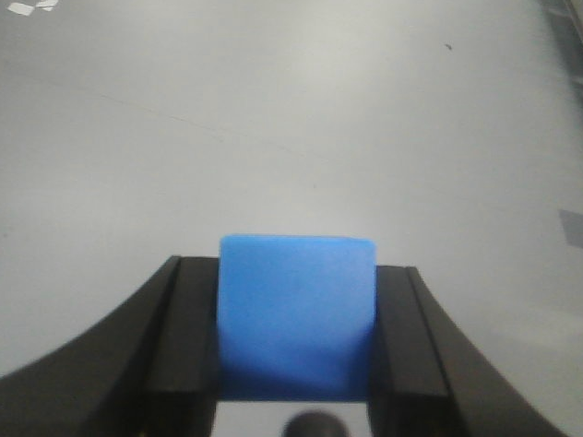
(1) Compare the depth of the blue block seen at (297,313) and the surface at (437,411). Which is farther?
Solution: The blue block seen at (297,313) sits farther back.
(2) Estimate depth: the surface at (335,319).
Solution: Maybe 0.099 meters.
(3) Please report the distance between the lens and the surface at (319,248).
Solution: Depth: 0.100 meters.
